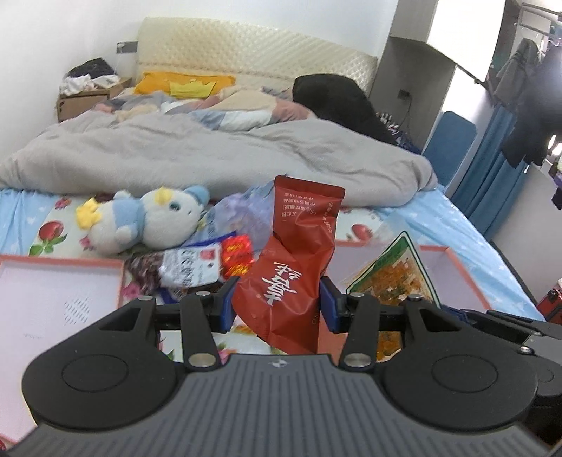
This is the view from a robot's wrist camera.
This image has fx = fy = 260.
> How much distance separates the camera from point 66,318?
Approximately 11.8 in
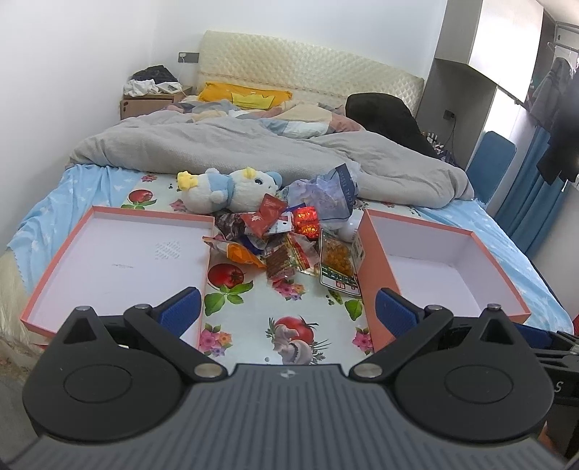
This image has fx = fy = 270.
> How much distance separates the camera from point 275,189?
Approximately 26.9 in
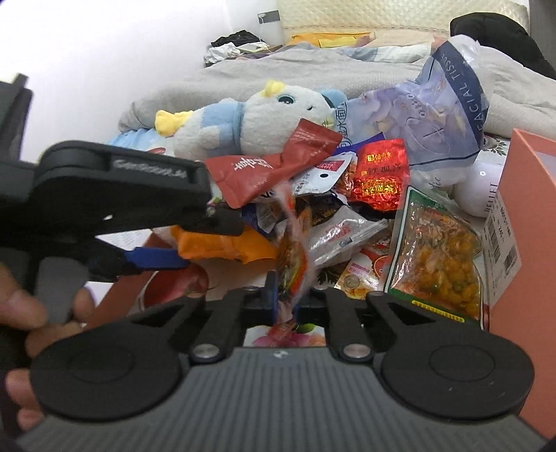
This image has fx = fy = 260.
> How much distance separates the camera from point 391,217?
Approximately 7.8 in
